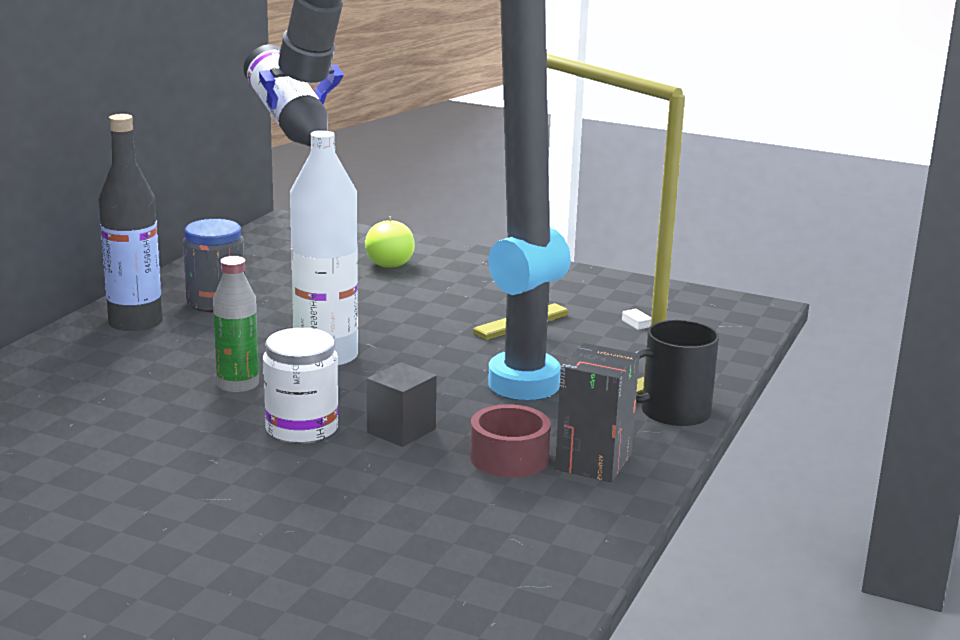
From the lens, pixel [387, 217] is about 506 cm away.
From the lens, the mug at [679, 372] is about 171 cm away.
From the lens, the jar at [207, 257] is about 199 cm away.
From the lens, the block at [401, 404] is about 164 cm away.
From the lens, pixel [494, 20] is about 689 cm away.
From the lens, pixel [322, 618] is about 133 cm away.
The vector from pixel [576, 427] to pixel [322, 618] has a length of 40 cm.
